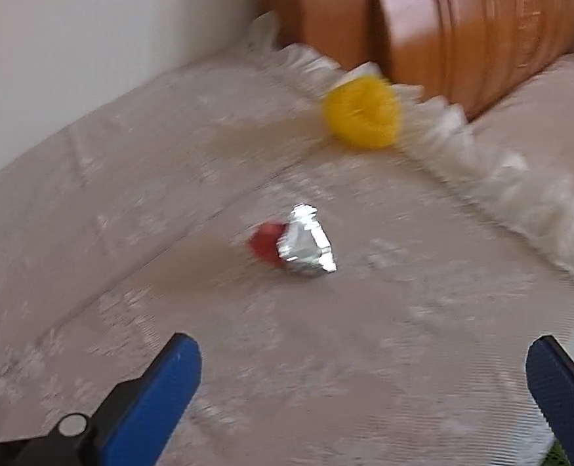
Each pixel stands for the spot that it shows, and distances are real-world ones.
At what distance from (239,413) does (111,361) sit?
0.10 m

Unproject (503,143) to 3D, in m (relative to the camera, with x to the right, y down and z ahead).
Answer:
(0.515, -0.222, 0.858)

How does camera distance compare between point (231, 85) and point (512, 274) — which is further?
point (231, 85)

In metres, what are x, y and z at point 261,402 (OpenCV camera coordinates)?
(-0.020, 0.110, 0.249)

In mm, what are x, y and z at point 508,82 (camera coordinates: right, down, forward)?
(595, -424, 941)

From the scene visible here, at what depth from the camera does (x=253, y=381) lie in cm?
25.9

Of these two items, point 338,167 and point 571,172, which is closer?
point 338,167

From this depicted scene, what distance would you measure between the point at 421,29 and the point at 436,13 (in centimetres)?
5.8

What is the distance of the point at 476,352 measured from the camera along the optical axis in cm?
25.6

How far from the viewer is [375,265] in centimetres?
31.1

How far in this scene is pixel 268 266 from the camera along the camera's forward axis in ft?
1.04

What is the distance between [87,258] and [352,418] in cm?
25.6

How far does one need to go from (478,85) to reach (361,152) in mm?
622

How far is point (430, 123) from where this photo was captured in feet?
1.28

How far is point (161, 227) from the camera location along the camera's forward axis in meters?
0.35

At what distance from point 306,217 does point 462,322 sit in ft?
0.46

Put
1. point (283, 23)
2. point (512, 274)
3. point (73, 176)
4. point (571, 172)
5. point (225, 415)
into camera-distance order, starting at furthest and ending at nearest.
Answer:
point (571, 172) → point (283, 23) → point (73, 176) → point (512, 274) → point (225, 415)

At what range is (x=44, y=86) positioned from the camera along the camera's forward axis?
0.43 m

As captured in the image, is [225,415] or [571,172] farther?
[571,172]

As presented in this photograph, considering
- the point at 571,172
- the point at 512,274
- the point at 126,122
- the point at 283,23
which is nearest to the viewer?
the point at 512,274

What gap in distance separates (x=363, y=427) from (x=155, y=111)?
0.42 m

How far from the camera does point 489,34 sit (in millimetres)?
736

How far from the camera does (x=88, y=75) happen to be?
46.3 cm
